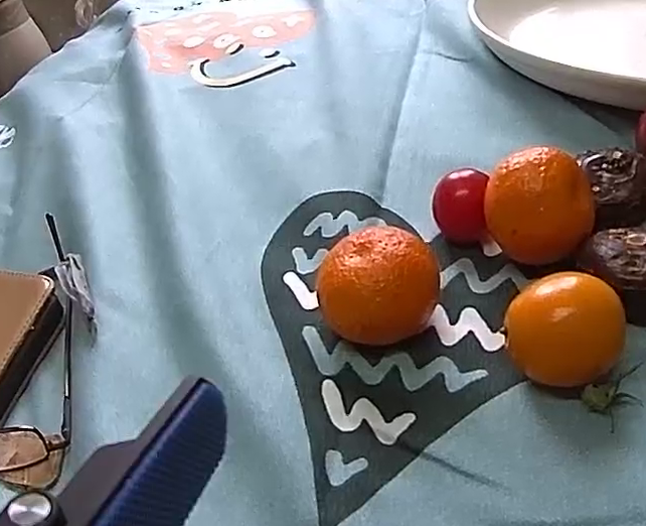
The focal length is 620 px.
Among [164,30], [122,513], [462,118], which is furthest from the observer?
[164,30]

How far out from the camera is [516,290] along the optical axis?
230 millimetres

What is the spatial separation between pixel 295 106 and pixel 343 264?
0.582 ft

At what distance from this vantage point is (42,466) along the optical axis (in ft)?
0.686

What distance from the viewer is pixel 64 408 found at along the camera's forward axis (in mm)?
226

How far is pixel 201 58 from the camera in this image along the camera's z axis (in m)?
0.437

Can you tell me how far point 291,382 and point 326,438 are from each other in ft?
0.092

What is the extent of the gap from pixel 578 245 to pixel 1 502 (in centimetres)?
24.4

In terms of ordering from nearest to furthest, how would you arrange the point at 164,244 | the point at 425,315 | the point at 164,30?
the point at 425,315
the point at 164,244
the point at 164,30

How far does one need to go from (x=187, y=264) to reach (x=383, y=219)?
0.091 meters

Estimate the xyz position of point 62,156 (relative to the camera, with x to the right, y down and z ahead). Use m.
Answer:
(-0.167, -0.061, 0.363)

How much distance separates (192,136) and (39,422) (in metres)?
0.190

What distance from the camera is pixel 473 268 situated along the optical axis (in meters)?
0.244

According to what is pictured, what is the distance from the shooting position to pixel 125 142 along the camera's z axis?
14.20 inches

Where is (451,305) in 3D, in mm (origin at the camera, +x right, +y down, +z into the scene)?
(48, 16, 232)

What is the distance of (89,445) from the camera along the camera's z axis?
212mm

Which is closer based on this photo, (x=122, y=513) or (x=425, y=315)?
(x=122, y=513)

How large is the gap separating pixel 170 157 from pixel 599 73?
0.235 meters

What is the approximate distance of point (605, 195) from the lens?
0.238 metres

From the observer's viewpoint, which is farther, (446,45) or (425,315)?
(446,45)

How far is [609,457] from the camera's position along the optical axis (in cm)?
16.7

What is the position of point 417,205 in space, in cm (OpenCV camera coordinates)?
(4.3, -2.6, 27.9)

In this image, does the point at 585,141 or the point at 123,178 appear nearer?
the point at 585,141
